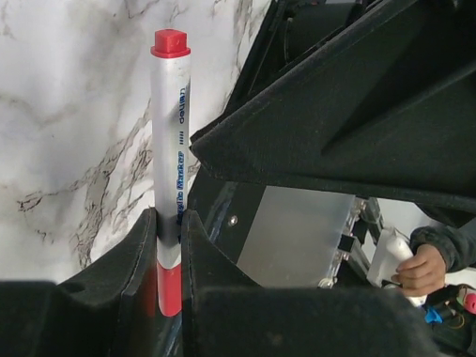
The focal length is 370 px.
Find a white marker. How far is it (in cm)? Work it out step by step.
Position in the image: (170, 147)
Edge pixels: (154, 173), (187, 173)
Span in the image = 187 - 154 = 33 px
Real span ≈ 1.2 cm
Distance = focal length · real span / span in the image = 370 · 1.2 / 33 = 13.5 cm
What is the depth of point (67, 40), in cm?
18.3
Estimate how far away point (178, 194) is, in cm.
13.5
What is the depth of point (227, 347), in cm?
3.0
